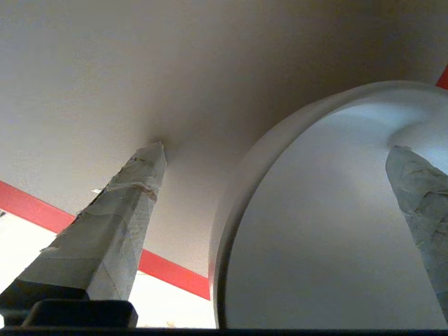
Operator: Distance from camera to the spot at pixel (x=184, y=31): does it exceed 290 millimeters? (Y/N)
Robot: N
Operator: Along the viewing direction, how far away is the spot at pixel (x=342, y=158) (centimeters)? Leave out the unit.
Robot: 12.8
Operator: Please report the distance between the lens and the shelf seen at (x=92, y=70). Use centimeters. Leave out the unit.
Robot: 11.9
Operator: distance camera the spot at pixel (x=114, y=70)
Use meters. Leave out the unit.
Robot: 0.121
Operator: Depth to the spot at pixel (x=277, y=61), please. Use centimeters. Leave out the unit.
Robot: 13.5
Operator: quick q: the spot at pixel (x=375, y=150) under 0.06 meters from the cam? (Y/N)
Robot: N
